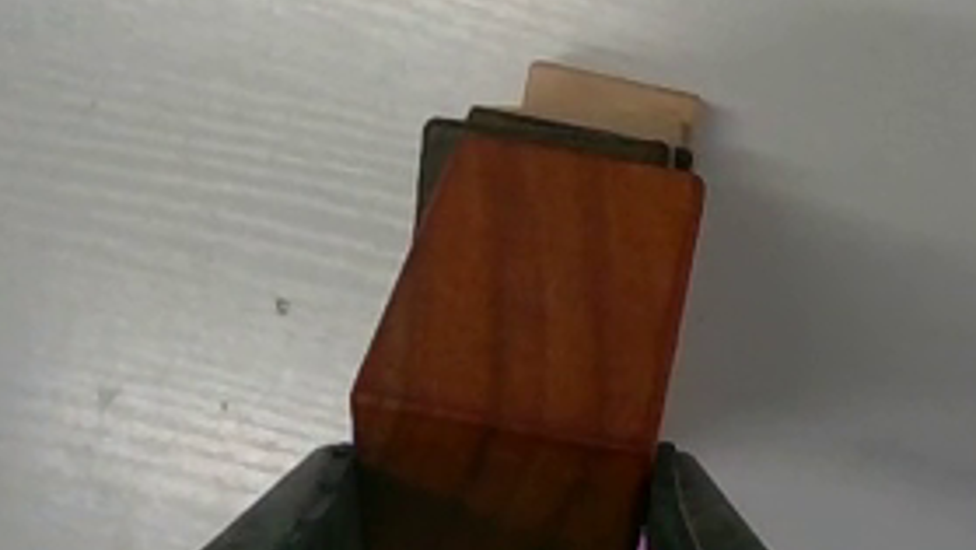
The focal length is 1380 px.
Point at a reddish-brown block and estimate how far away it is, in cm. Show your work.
Position in the image: (533, 306)
Edges: (361, 370), (656, 427)
Size in the image = sqrt((656 - 361)**2 + (427 - 370)**2) = 300 px
Real size ~ 3.0 cm
Depth = focal length * real size / size in the image = 1380 * 3.0 / 300 = 13.8 cm
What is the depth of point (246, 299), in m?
0.260
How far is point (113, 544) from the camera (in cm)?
27.0
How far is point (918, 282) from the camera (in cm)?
24.4
